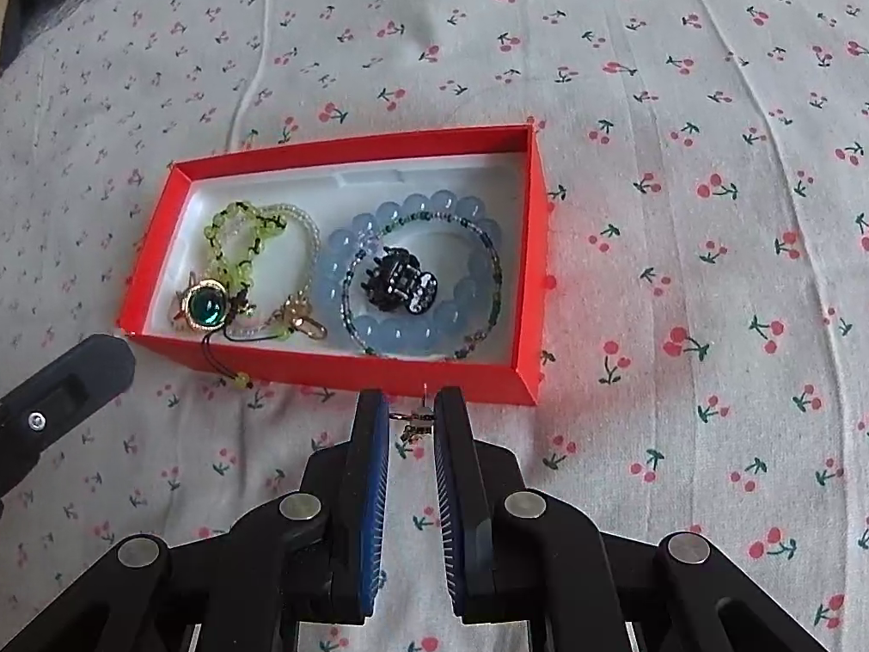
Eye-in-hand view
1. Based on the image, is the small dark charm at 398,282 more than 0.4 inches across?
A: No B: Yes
B
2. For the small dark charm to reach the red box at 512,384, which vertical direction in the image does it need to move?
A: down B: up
A
